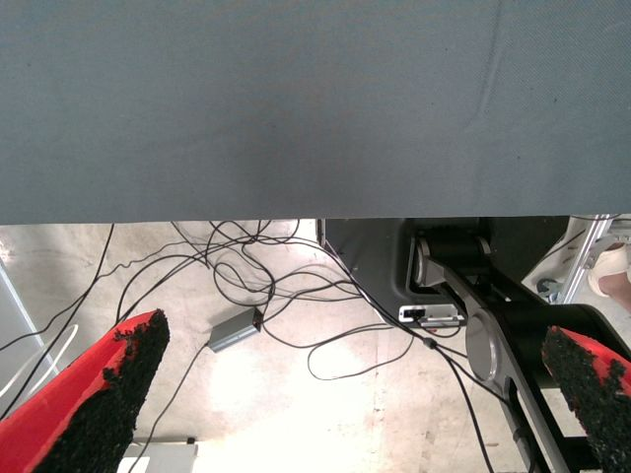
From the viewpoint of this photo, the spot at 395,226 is 36.9 in away.
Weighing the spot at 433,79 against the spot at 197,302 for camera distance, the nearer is the spot at 433,79.
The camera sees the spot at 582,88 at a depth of 9.0 in.
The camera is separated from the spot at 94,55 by 8.2 in.
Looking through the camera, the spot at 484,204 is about 10.4 in away.
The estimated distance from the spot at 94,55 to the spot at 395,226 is 31.2 in.
